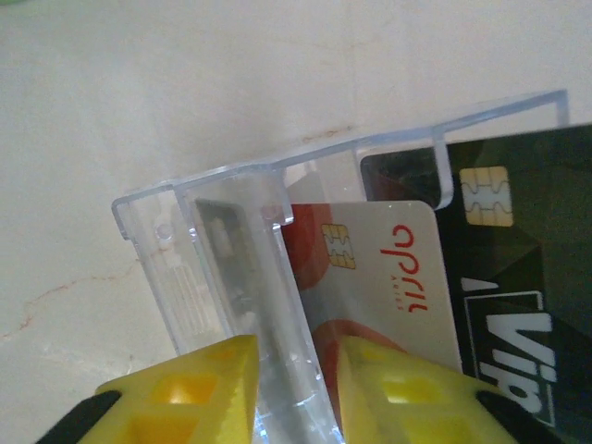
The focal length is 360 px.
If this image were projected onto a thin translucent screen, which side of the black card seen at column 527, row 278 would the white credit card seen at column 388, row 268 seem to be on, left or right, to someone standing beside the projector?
Left.
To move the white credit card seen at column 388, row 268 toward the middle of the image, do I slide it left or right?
Left.
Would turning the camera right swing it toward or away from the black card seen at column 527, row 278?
Toward.
